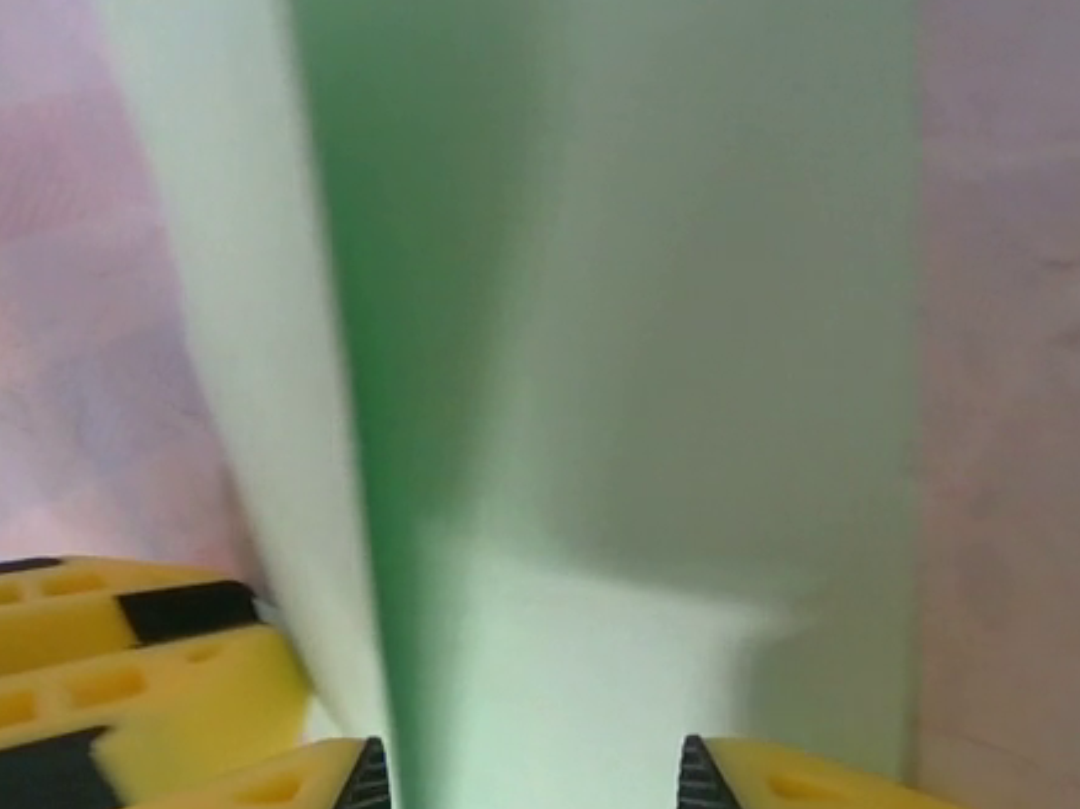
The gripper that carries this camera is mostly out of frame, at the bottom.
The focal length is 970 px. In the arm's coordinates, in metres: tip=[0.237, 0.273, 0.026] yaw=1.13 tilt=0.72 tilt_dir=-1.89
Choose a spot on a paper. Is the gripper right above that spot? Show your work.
Paper: pixel (603, 320)
Where the gripper would land: (643, 679)
Offset right in the image: about -0.006 m
Offset up in the image: about 0.041 m
Image right, in the arm's axes = (cos(yaw), sin(yaw)) = (cos(1.13), sin(1.13)) = (0.427, 0.904)
Image up, in the arm's axes = (-sin(yaw), cos(yaw)) = (-0.904, 0.427)
Move = offset right * image right + offset up * image up = -0.006 * (0.427, 0.904) + 0.041 * (-0.904, 0.427) = (-0.040, 0.012) m
New position = tip + move = (0.237, 0.273) + (-0.040, 0.012) = (0.197, 0.285) m
Distance to move = sqrt((-0.040)^2 + 0.012^2) = 0.042 m
Lined up (within 0.02 m)? 0.042 >= 0.02, so no
